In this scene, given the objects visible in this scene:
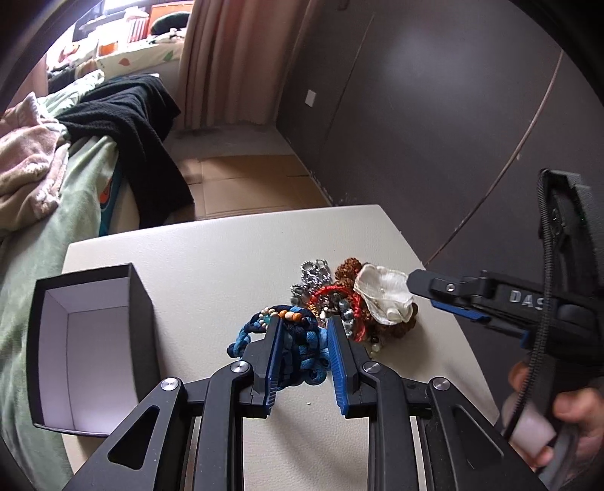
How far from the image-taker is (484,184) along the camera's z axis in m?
0.421

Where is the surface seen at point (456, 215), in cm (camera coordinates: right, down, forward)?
(41.1, -12.7, 52.2)

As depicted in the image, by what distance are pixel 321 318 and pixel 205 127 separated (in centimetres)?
151.0

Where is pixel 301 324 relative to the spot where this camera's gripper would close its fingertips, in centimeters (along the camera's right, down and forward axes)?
(-0.1, -0.2, -0.9)

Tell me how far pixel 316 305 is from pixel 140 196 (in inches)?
25.73

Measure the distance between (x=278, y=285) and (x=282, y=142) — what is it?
54.03 inches

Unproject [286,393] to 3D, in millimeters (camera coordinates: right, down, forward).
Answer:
(-14, 102, 160)

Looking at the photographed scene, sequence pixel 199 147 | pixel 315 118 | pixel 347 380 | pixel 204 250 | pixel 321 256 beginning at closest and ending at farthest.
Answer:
pixel 347 380
pixel 204 250
pixel 321 256
pixel 315 118
pixel 199 147

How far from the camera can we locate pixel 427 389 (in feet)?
0.217

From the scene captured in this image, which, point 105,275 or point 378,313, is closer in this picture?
point 105,275

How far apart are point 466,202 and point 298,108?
1.091 metres

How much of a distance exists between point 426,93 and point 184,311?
78.0cm

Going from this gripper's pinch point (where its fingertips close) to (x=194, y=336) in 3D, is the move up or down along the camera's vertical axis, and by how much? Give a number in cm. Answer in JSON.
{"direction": "down", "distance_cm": 2.5}

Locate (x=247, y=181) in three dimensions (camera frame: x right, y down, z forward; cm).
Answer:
(-26.2, -37.5, 101.2)

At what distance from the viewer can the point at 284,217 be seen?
0.899 feet

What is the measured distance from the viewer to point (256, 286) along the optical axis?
211mm

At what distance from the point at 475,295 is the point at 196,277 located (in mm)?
216

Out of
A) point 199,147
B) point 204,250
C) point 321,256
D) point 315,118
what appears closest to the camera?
point 204,250

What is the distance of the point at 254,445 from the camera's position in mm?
128

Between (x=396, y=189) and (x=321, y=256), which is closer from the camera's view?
(x=321, y=256)

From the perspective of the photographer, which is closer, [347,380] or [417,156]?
[347,380]

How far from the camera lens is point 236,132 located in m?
1.285

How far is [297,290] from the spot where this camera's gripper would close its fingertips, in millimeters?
83

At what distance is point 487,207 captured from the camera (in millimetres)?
429

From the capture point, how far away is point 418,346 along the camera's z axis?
211mm

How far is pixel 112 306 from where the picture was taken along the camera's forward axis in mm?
149

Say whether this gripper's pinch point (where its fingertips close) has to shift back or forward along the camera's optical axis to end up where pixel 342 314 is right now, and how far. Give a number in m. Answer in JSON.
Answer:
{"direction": "forward", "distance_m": 0.068}
